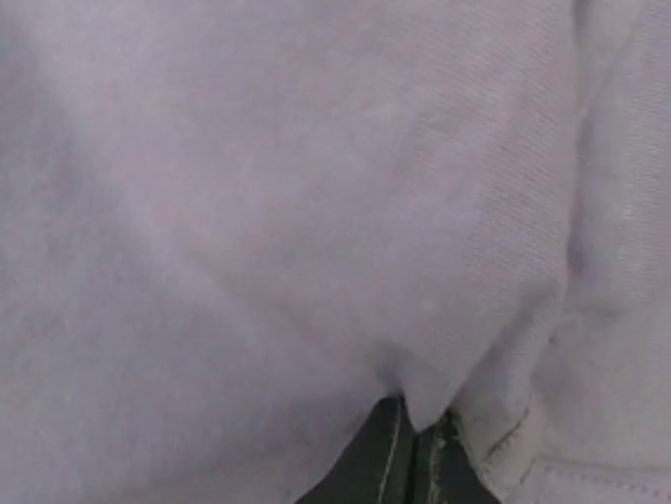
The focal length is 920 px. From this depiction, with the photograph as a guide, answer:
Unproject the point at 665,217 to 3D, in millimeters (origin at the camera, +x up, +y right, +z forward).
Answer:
(6, 54, 144)

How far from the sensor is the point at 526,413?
147mm

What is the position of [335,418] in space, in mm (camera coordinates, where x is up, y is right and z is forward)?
(-26, 0, 146)

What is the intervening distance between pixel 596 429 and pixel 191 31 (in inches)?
3.60

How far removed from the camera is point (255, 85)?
145 millimetres

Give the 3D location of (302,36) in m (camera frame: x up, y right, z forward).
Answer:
(0.033, -0.005, 0.145)

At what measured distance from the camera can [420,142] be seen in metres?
0.141

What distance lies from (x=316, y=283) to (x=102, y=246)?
0.034 m

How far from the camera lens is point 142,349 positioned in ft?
0.481

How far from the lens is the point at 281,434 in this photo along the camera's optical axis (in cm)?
14.7

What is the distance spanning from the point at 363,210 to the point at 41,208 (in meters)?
0.050

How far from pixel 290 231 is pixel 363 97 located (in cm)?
2.4

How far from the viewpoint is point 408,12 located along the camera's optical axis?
142 millimetres

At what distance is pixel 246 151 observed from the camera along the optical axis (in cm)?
14.5

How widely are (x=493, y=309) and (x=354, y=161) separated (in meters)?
0.031

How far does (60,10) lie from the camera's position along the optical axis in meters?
0.147

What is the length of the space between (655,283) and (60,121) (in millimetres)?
97

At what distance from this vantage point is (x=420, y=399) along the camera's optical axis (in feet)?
0.458
